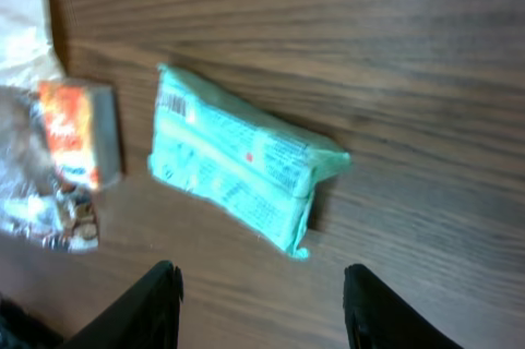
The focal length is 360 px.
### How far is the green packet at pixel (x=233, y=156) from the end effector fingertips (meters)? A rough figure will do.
0.10

